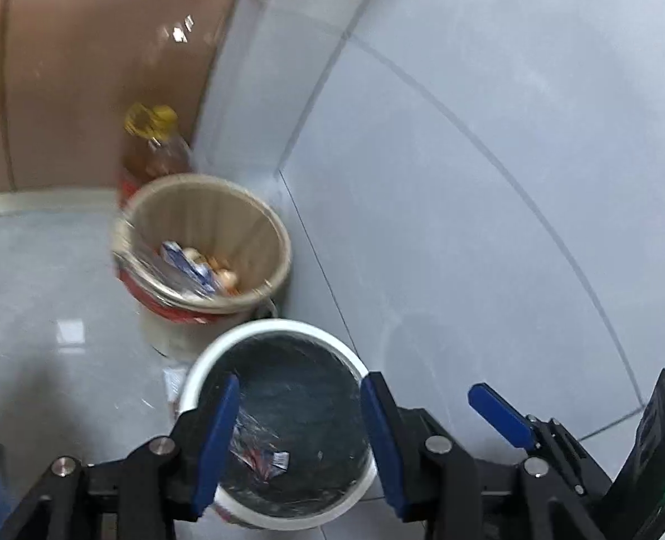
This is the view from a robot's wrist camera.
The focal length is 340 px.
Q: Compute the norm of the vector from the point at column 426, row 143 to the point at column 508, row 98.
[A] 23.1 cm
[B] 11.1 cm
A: [B] 11.1 cm
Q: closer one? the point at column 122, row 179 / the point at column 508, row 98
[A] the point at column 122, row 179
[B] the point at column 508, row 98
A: [B] the point at column 508, row 98
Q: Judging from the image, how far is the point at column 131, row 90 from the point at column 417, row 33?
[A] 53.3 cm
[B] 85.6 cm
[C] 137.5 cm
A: [A] 53.3 cm
